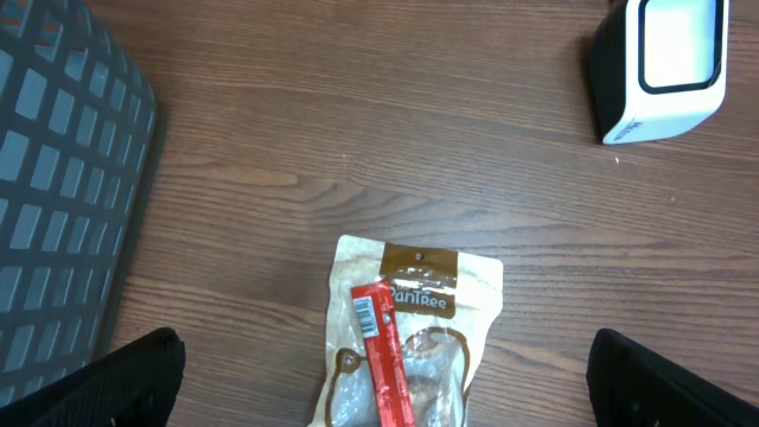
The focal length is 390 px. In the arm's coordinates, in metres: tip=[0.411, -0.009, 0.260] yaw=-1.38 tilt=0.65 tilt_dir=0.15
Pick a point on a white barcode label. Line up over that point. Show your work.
White barcode label: at (362, 303)
Going straight down, the gripper lands at: (370, 309)
Gap right in the image ≈ -0.007 m
Gap up in the image ≈ 0.005 m
Image right, in the arm's axes = (cos(yaw), sin(yaw)) = (cos(-1.38), sin(-1.38)) = (0.190, -0.982)
Image up, in the arm's axes = (-sin(yaw), cos(yaw)) = (0.982, 0.190)
Move = gap right × image right + gap up × image up = -0.007 × (0.190, -0.982) + 0.005 × (0.982, 0.190) = (0.004, 0.008) m
Target = tip + move = (0.411, -0.009) + (0.004, 0.008) = (0.415, -0.001) m
Length of the move = √(0.004² + 0.008²) = 0.009 m
Already lined up (within 0.02 m)? 0.009 < 0.02, so yes
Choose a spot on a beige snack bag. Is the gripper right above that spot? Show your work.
Beige snack bag: at (446, 282)
Going straight down, the gripper lands at: (370, 309)
Gap right in the image ≈ 0.068 m
Gap up in the image ≈ 0.023 m
Image right, in the arm's axes = (cos(yaw), sin(yaw)) = (cos(-1.38), sin(-1.38)) = (0.190, -0.982)
Image up, in the arm's axes = (-sin(yaw), cos(yaw)) = (0.982, 0.190)
Move = gap right × image right + gap up × image up = 0.068 × (0.190, -0.982) + 0.023 × (0.982, 0.190) = (0.036, -0.062) m
Target = tip + move = (0.411, -0.009) + (0.036, -0.062) = (0.447, -0.071) m
Length of the move = √(0.036² + (-0.062)²) = 0.072 m
Lined up (within 0.02 m)? 0.072 ≥ 0.02, so no
